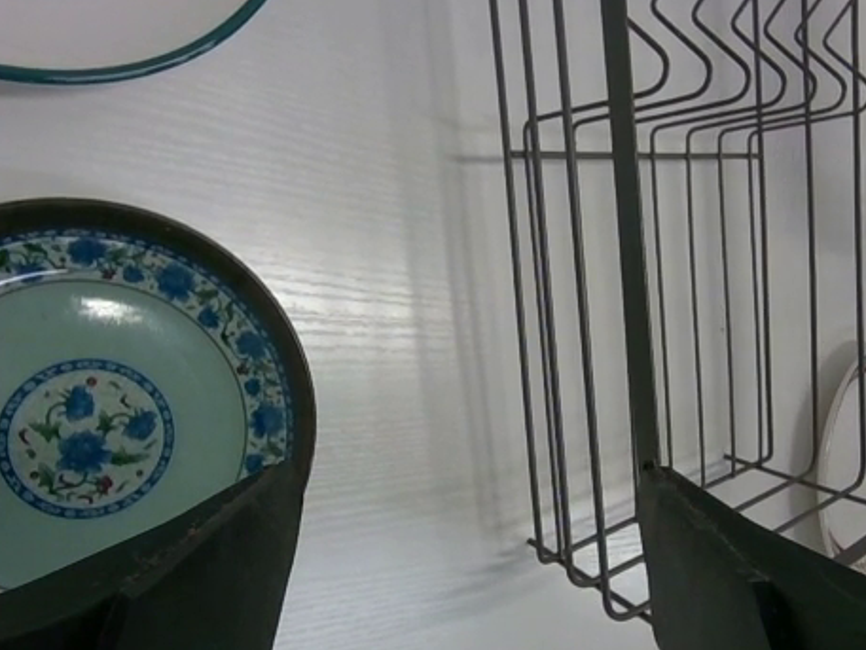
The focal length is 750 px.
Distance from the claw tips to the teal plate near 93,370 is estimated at 16.2 cm.
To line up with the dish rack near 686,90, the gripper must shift right.
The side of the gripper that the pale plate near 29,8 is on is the left.
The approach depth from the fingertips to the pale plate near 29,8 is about 15.7 cm.
